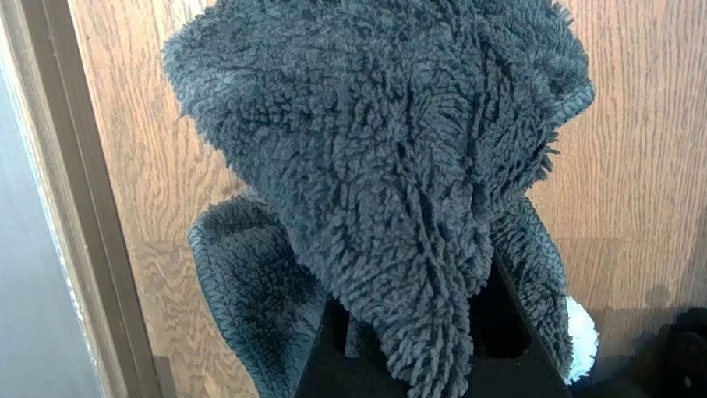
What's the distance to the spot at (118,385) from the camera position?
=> 513 millimeters.
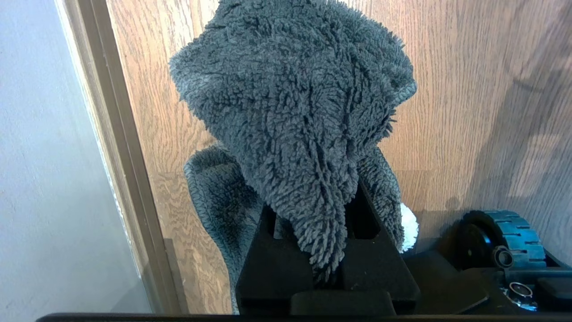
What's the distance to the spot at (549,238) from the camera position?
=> 564 millimeters.
